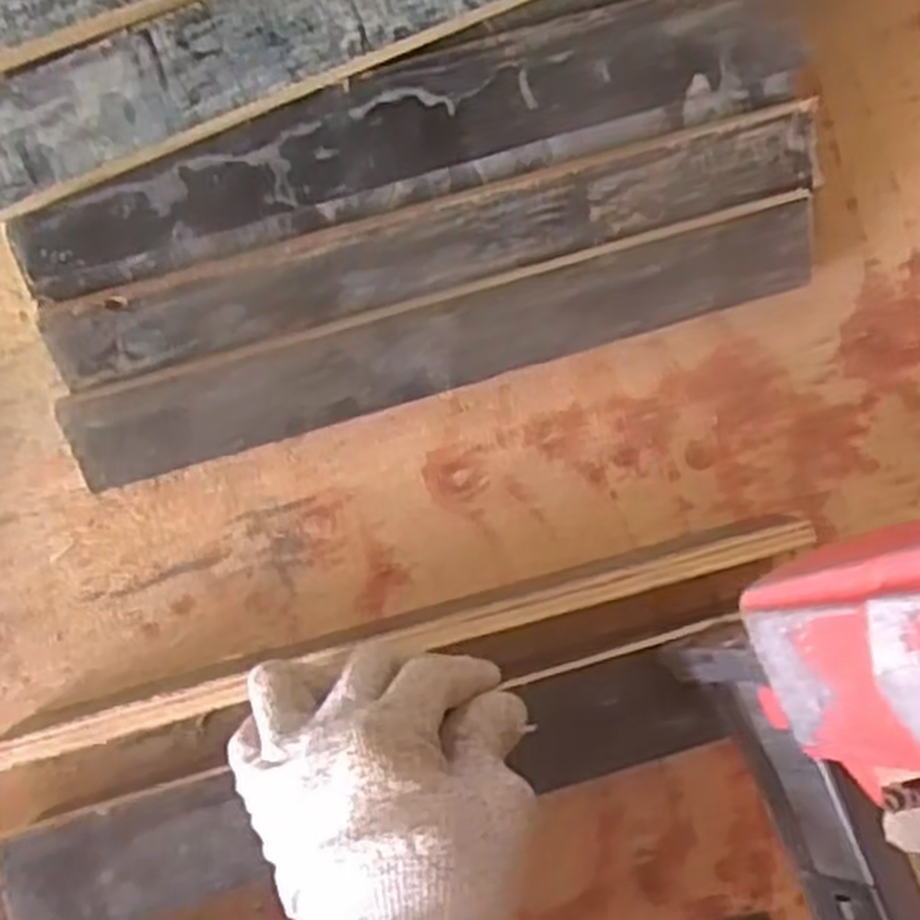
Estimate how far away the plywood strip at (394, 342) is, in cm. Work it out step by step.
Endpoints: (75, 447), (807, 247)
Real span ~ 36.3 cm
Span in the image = sqrt((807 - 75)**2 + (447 - 247)**2) = 759 px
Focal length ~ 980 px
Distance from the camera = focal length * real span / span in the image = 980 * 36.3 / 759 = 46.9 cm
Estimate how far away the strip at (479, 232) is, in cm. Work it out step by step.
Endpoints: (53, 348), (809, 149)
Real span ~ 36.2 cm
Span in the image = sqrt((809 - 53)**2 + (348 - 149)**2) = 782 px
Distance from the camera = focal length * real span / span in the image = 980 * 36.2 / 782 = 45.4 cm
